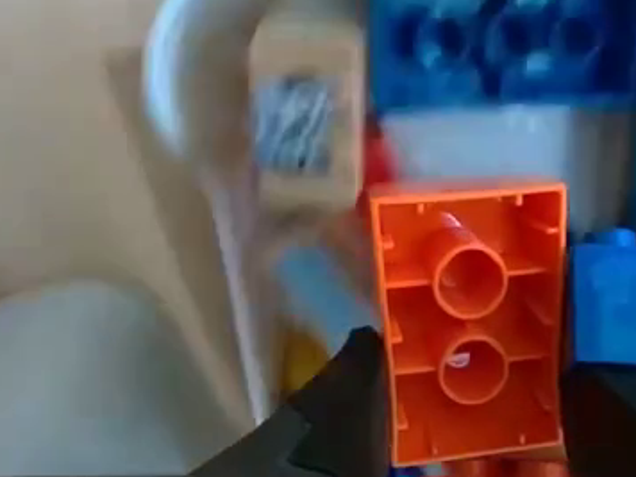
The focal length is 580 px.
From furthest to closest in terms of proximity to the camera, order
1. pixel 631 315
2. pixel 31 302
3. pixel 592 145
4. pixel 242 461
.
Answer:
pixel 31 302 → pixel 592 145 → pixel 631 315 → pixel 242 461

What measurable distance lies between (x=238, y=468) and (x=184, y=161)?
0.115 m

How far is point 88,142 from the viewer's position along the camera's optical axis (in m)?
0.166

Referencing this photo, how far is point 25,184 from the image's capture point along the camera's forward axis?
0.171 m

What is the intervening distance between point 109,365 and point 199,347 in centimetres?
4.0

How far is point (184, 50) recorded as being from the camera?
0.508 ft

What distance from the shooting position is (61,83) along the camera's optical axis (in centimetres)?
15.9

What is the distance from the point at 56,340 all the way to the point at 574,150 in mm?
147

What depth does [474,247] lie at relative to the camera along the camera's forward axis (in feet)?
0.303

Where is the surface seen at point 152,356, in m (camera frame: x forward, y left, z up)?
(0.179, 0.047, -0.034)

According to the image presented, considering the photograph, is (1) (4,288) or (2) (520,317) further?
(1) (4,288)

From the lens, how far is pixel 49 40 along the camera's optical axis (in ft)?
0.508

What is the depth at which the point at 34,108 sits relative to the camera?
16.2 cm

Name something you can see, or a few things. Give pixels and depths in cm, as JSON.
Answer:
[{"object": "oblong orange brick", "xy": [470, 324], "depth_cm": 9.8}]

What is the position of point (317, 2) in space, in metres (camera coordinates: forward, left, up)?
(0.149, 0.000, 0.059)

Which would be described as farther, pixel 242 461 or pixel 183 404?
pixel 183 404

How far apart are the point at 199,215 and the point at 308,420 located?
113 mm

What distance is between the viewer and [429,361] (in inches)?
3.87
